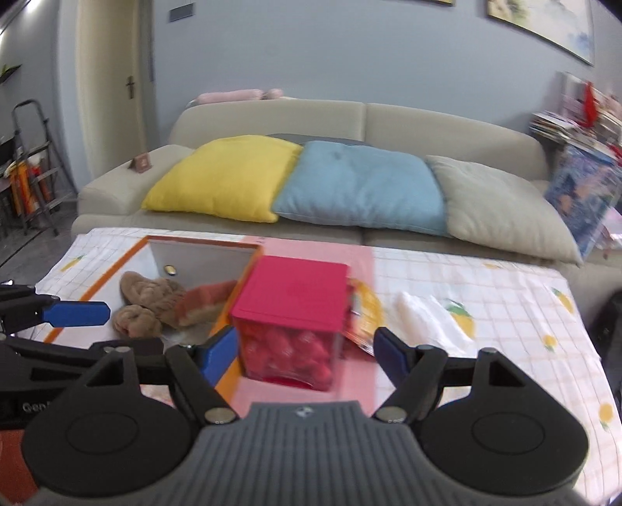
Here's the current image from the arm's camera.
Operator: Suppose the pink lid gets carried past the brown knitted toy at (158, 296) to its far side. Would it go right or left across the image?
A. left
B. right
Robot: A
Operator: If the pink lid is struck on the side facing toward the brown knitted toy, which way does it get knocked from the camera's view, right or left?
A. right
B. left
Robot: A
